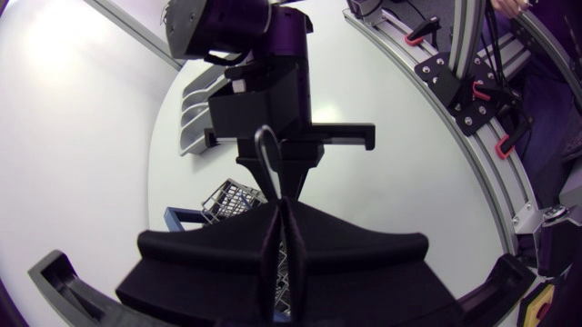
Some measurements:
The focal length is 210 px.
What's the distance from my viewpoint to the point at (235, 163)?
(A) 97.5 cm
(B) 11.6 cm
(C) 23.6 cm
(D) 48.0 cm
(D)
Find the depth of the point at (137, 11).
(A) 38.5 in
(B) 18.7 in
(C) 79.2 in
(A)
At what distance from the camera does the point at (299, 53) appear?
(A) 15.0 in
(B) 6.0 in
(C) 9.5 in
(B)
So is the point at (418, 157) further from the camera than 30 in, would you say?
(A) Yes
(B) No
(B)
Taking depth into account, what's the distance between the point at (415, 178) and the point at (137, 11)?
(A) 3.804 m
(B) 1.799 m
(B)
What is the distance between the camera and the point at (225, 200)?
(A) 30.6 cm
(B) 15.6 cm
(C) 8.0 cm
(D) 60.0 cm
(A)
